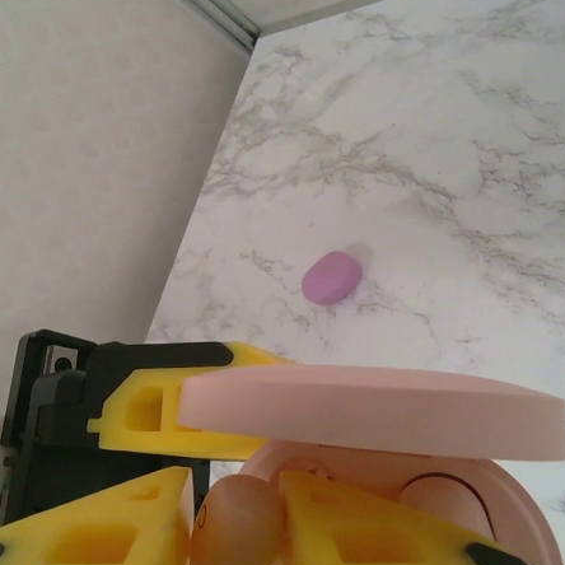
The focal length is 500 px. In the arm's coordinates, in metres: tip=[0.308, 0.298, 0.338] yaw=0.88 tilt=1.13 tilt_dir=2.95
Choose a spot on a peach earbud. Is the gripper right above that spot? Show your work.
Peach earbud: at (234, 538)
Where the gripper would land: (241, 485)
Offset right in the image ≈ 0.008 m
Offset up in the image ≈ -0.009 m
Image right, in the arm's axes = (cos(yaw), sin(yaw)) = (cos(0.88), sin(0.88)) = (0.637, 0.771)
Image up, in the arm's axes = (-sin(yaw), cos(yaw)) = (-0.771, 0.637)
Move = offset right · image right + offset up · image up = 0.008 · (0.637, 0.771) + (-0.009) · (-0.771, 0.637) = (0.012, 0.000) m
Target = tip + move = (0.308, 0.298) + (0.012, 0.000) = (0.320, 0.298) m
Distance to move = √(0.012² + 0.000²) = 0.012 m
Lined up (within 0.02 m)? 0.012 < 0.02, so yes
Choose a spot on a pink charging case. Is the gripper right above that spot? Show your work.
Pink charging case: at (490, 513)
Where the gripper would land: (241, 485)
Offset right in the image ≈ 0.038 m
Offset up in the image ≈ -0.006 m
Image right, in the arm's axes = (cos(yaw), sin(yaw)) = (cos(0.88), sin(0.88)) = (0.637, 0.771)
Image up, in the arm's axes = (-sin(yaw), cos(yaw)) = (-0.771, 0.637)
Move = offset right · image right + offset up · image up = 0.038 · (0.637, 0.771) + (-0.006) · (-0.771, 0.637) = (0.029, 0.025) m
Target = tip + move = (0.308, 0.298) + (0.029, 0.025) = (0.337, 0.323) m
Distance to move = √(0.029² + 0.025²) = 0.038 m
Lined up (within 0.02 m)? 0.038 ≥ 0.02, so no
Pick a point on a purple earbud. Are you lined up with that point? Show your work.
Purple earbud: at (331, 276)
Where the gripper would land: (241, 485)
Offset right in the image ≈ -0.164 m, ignoring height (the point only appears right of the landing spot because of the viewpoint)
Offset up in the image ≈ 0.220 m
Image right, in the arm's axes = (cos(yaw), sin(yaw)) = (cos(0.88), sin(0.88)) = (0.637, 0.771)
Image up, in the arm's axes = (-sin(yaw), cos(yaw)) = (-0.771, 0.637)
Move = offset right · image right + offset up · image up = -0.164 · (0.637, 0.771) + 0.220 · (-0.771, 0.637) = (-0.274, 0.014) m
Target = tip + move = (0.308, 0.298) + (-0.274, 0.014) = (0.034, 0.312) m
Distance to move = √((-0.274)² + 0.014²) = 0.274 m
Lined up (within 0.02 m)? 0.274 ≥ 0.02, so no
